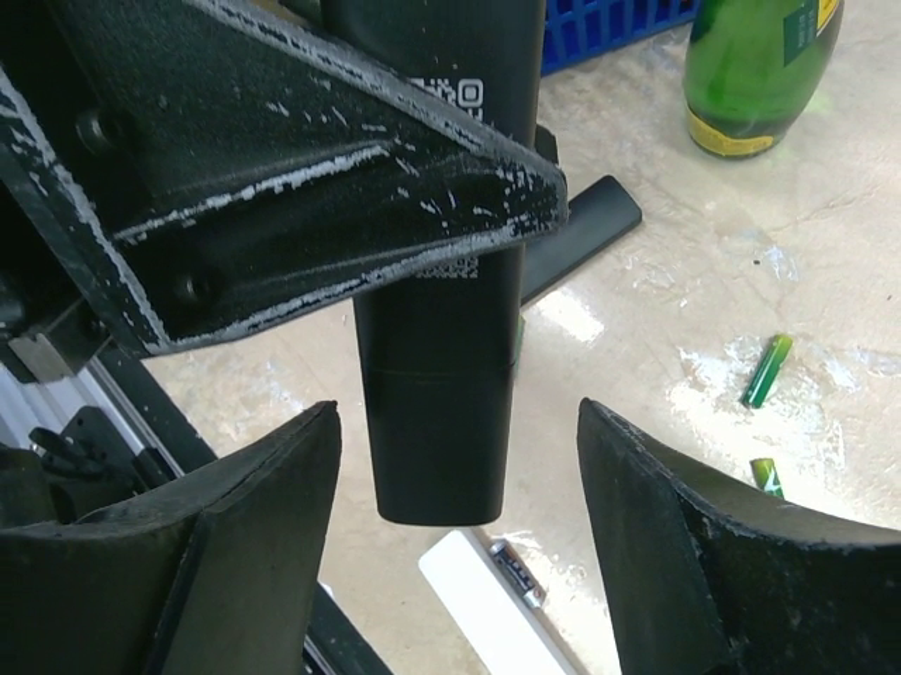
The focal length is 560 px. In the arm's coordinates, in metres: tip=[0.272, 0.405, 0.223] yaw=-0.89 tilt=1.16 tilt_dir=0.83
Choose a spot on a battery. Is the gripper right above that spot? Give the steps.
Battery: at (501, 551)
Where the gripper would land: (456, 412)
Error right in the picture: about -0.038 m (as if seen from straight overhead; perspective puts the point's pixel right of the landing spot)
Error up in the picture: about -0.056 m
Picture right, in the arm's axes = (cos(yaw), sin(yaw)) = (cos(-0.89), sin(-0.89)) = (0.629, -0.777)
Picture up, in the arm's axes = (-sin(yaw), cos(yaw)) = (0.777, 0.629)
Move = error right * picture right + error up * picture up = -0.038 * (0.629, -0.777) + (-0.056) * (0.777, 0.629) = (-0.067, -0.006) m
Target = tip + move = (0.272, 0.405) + (-0.067, -0.006) = (0.205, 0.399) m
Length of the move = sqrt((-0.067)^2 + (-0.006)^2) = 0.067 m
Lined up (within 0.02 m)? 0.067 >= 0.02, so no
